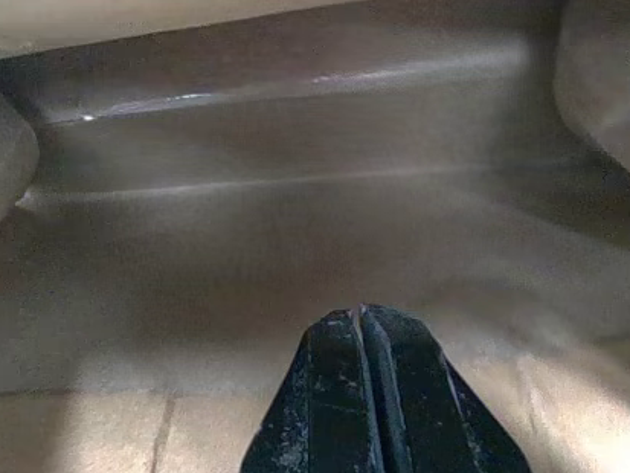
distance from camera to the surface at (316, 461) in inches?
2.5 in.

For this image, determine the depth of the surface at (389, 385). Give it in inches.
2.9 in.

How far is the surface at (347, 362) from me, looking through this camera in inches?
3.1 in.

